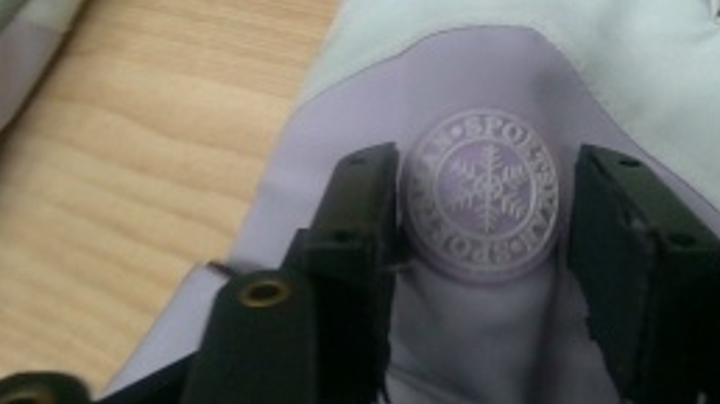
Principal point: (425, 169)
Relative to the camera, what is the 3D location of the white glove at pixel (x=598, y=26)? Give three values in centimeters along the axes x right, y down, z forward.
(3.7, -3.1, 13.1)

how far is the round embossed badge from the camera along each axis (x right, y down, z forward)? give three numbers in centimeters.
(0.8, 0.1, 9.8)

